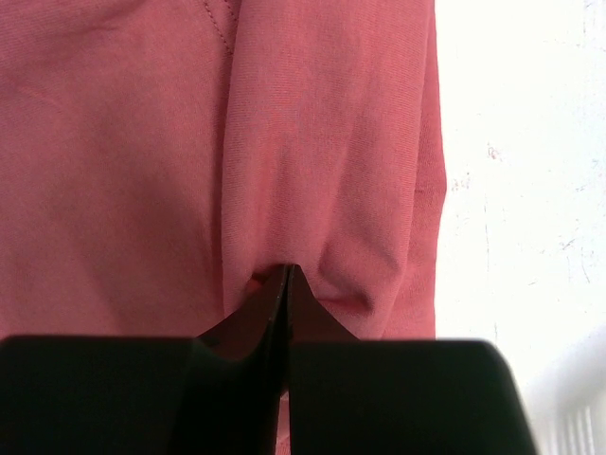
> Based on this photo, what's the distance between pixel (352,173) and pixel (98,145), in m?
0.089m
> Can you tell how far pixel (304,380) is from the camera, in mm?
31mm
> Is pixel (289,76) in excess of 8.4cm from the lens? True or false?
true
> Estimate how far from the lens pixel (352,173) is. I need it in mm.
140mm
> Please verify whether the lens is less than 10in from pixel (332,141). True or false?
true
